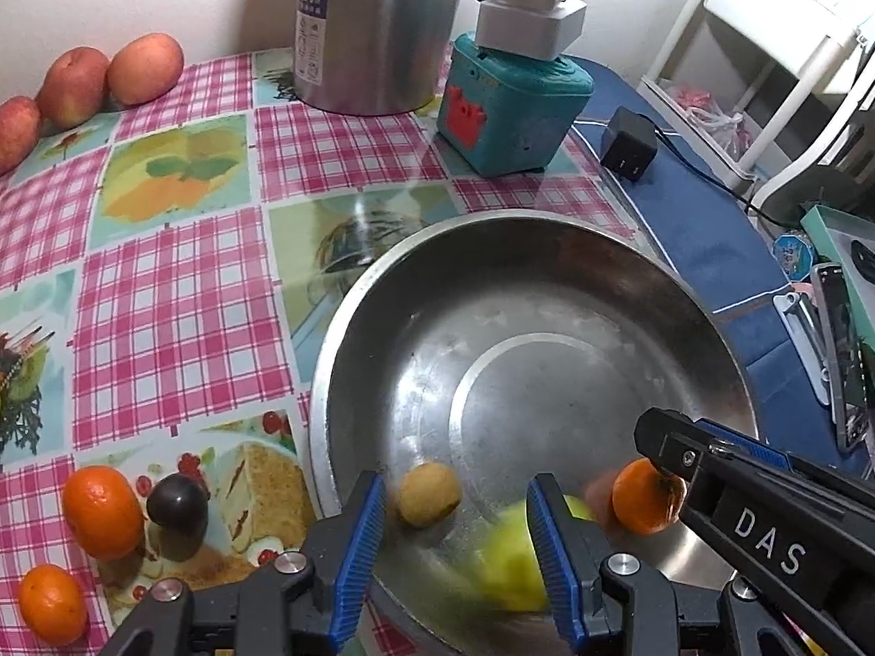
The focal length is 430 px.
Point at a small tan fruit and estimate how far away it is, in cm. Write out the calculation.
Pixel: (428, 494)
Endpoints: (397, 510), (457, 477)
Apparent span = √((457 − 397)² + (510 − 477)²) = 68 px
Physical span ≈ 2.7 cm
Depth = focal length × physical span ÷ apparent span = 430 × 2.7 ÷ 68 = 17.1 cm
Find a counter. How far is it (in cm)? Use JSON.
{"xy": [181, 312], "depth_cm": 18.4}
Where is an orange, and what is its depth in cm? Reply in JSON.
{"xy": [643, 496], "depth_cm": 17.0}
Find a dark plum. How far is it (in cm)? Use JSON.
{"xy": [178, 503], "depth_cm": 13.4}
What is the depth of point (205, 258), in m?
0.200
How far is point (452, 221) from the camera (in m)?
0.202
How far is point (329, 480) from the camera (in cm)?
14.1
